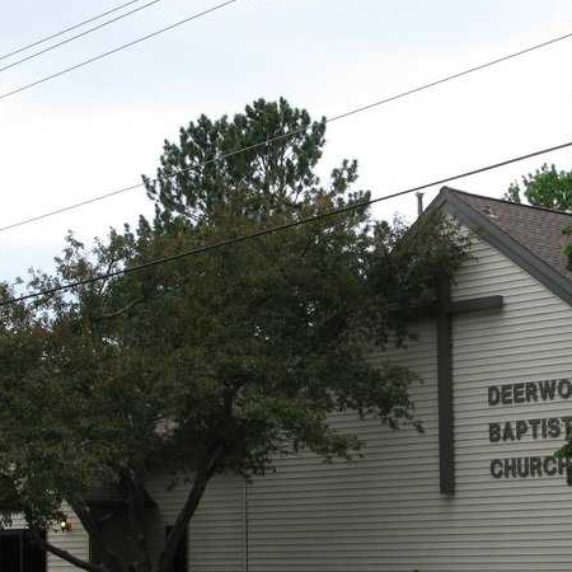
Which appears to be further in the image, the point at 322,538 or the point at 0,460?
the point at 322,538

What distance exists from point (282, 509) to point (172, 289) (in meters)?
5.85

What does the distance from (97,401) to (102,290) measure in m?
3.10

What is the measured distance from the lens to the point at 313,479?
1105 inches

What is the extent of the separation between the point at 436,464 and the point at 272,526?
426 cm

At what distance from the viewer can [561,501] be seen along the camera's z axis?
80.2 ft

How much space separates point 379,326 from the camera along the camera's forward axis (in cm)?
2638

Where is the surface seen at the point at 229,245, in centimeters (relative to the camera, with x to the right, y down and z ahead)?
(-100, -71, 2483)

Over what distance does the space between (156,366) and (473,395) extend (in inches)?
239

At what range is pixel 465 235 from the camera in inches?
1039

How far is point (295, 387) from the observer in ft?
81.0

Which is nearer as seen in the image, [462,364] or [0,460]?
[0,460]

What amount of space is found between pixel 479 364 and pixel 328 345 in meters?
2.79

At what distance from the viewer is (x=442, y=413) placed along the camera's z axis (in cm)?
2605

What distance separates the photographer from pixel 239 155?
52.2m

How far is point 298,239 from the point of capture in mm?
24962

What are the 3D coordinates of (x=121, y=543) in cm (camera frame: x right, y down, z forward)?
(-377, 589, 3203)

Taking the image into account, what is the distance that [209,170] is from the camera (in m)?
51.9

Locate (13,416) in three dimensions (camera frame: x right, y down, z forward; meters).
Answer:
(-4.51, 2.16, 23.15)

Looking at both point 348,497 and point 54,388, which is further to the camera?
point 348,497

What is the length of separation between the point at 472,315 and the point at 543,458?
300cm
